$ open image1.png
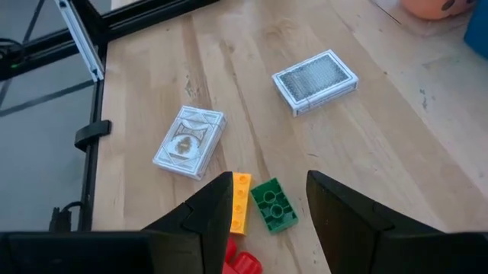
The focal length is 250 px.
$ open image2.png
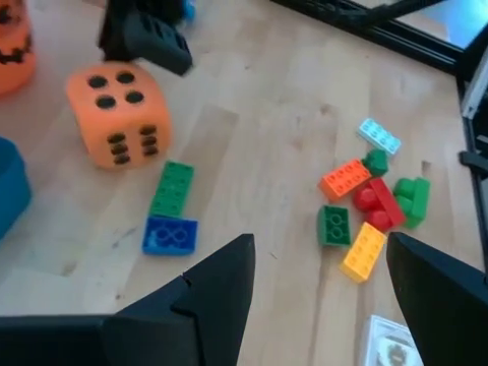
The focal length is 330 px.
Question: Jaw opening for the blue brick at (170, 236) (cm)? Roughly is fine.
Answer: 5

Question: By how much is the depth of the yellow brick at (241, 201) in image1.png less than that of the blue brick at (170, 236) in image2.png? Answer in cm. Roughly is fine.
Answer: 6

